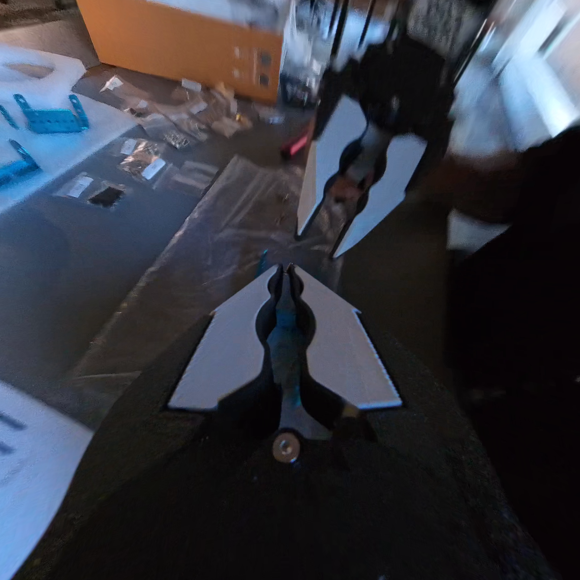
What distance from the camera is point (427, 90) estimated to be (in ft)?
0.555

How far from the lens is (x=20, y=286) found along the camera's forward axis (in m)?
0.194

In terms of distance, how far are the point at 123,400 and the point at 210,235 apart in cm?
21.5

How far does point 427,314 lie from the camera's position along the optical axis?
0.261m

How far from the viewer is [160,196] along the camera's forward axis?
0.890ft

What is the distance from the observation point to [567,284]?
209 mm

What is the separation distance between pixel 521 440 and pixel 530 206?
274mm

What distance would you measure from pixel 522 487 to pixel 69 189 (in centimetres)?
48.5

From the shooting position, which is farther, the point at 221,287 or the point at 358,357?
the point at 221,287

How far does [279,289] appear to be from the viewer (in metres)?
0.124

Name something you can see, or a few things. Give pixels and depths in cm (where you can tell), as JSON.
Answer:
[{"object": "clear plastic bag", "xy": [238, 213]}, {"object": "orange cardboard box", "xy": [188, 47], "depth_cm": 36.8}]

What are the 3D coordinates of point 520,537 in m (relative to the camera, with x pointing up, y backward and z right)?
(-0.044, -0.043, 0.041)

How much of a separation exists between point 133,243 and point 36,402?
0.464 feet

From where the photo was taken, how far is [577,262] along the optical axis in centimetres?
21.1

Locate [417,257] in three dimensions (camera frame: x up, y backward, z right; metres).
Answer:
(0.040, -0.303, 0.159)

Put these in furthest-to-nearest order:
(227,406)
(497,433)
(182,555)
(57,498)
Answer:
(497,433)
(57,498)
(227,406)
(182,555)

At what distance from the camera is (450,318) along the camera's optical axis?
0.273 meters

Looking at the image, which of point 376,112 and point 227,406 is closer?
point 227,406
